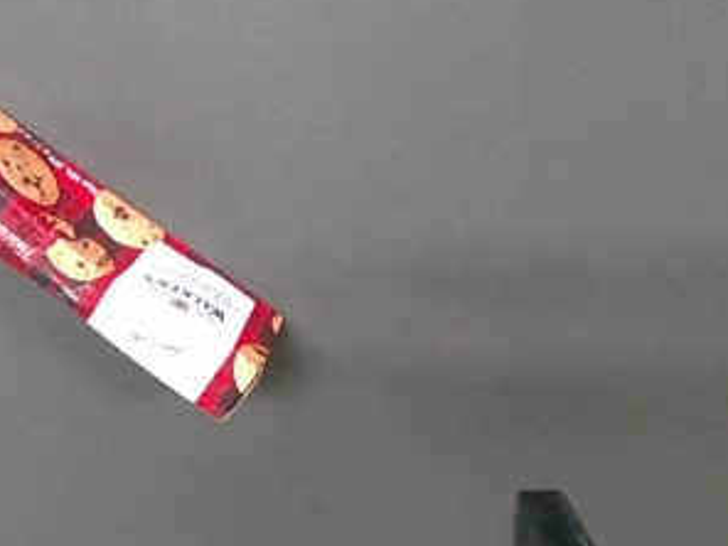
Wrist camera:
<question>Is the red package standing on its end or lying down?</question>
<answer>Lying down</answer>
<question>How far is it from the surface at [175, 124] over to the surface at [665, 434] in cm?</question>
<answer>~34.8 cm</answer>
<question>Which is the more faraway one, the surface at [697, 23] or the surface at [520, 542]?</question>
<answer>The surface at [697, 23] is the farther one.</answer>
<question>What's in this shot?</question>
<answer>A red Walker's cookie box with a white label lies on a plain grey surface, partly cut off at the left edge, with a dark gripper tip at the bottom.</answer>
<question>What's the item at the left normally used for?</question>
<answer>Holding cookies</answer>
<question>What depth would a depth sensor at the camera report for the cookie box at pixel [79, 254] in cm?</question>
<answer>About 49.1 cm.</answer>
